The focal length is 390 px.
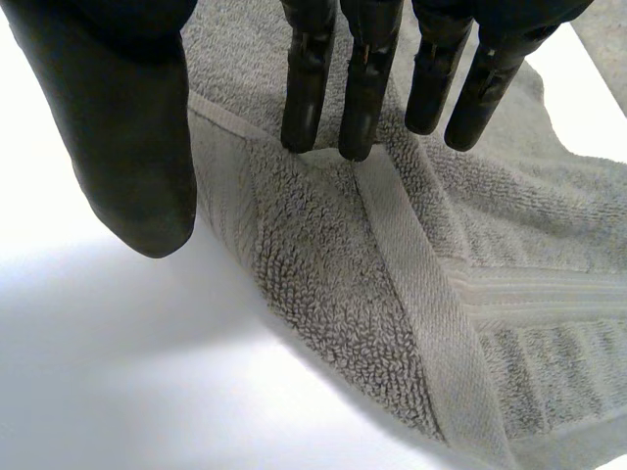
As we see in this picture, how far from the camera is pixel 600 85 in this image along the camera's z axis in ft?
1.971

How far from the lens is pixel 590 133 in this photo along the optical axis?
18.89 inches

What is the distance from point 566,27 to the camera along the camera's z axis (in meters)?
0.649

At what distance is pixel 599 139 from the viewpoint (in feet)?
1.602

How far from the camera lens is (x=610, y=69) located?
619 mm

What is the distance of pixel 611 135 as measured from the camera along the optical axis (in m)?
0.523
